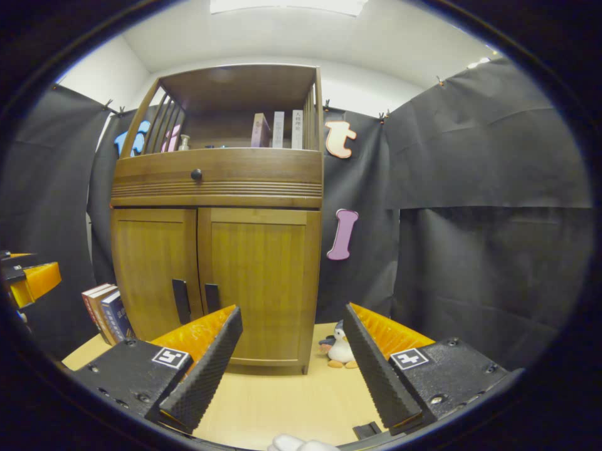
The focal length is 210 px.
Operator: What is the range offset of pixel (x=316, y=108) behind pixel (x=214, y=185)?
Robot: 7.3 centimetres
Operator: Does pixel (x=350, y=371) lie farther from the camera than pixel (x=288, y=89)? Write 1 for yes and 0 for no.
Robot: 0
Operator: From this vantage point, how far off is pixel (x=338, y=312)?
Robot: 108.7 centimetres
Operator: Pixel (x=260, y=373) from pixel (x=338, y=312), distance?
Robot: 69.1 centimetres
